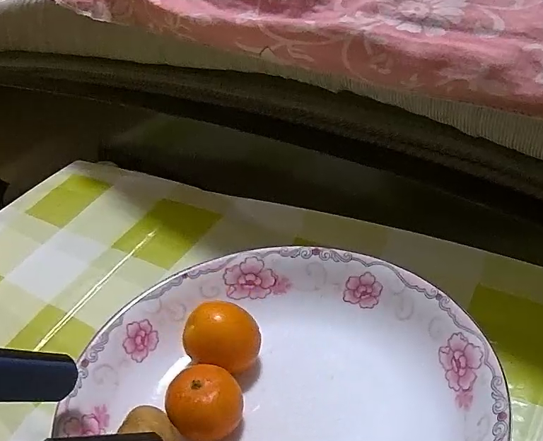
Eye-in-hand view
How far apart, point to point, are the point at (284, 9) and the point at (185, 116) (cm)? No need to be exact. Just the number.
12

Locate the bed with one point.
(373, 13)

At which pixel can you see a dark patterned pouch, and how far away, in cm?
not in the image

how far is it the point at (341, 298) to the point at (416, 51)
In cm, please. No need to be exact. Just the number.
12

